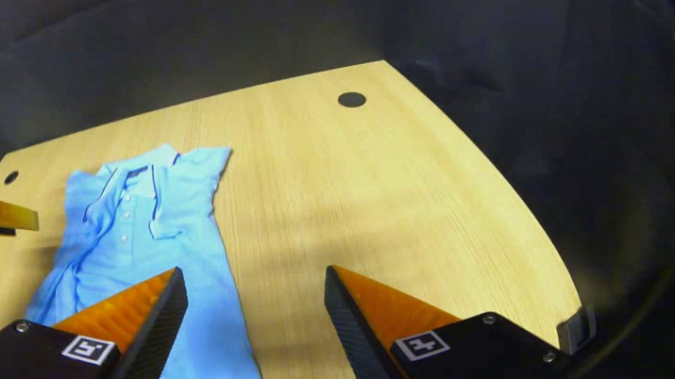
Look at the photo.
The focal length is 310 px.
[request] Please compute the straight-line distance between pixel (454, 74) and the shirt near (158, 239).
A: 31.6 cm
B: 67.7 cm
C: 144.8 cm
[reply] B
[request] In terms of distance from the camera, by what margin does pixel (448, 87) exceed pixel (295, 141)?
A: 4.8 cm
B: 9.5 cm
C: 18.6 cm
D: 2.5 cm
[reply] C
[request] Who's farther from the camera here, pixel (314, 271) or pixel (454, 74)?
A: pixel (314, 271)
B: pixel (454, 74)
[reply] B
